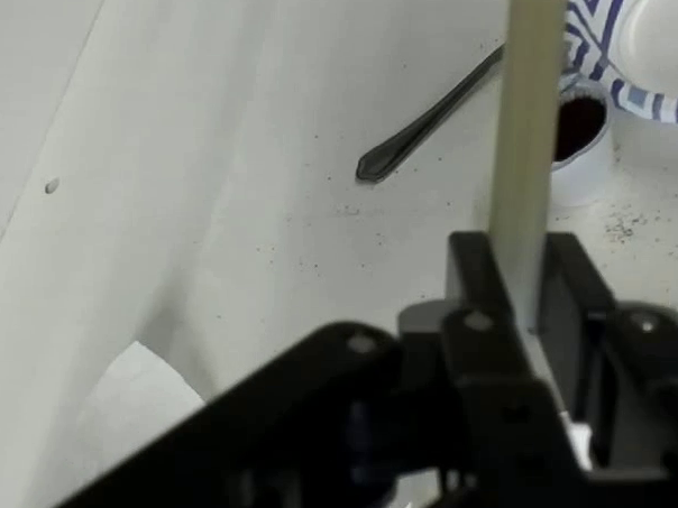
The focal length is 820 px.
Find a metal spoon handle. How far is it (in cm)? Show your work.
Pixel: (392, 150)
Opposite edges: (357, 180), (486, 75)
Size in the image = √((486 − 357)² + (180 − 75)²) = 166 px
Physical size ≈ 9.3 cm
Distance = focal length × physical size ÷ size in the image = 820 × 9.3 ÷ 166 = 45.9 cm
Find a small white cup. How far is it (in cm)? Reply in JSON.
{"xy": [582, 173], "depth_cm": 37.1}
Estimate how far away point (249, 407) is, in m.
0.106
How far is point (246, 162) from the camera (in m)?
0.519
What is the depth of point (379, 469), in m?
0.122
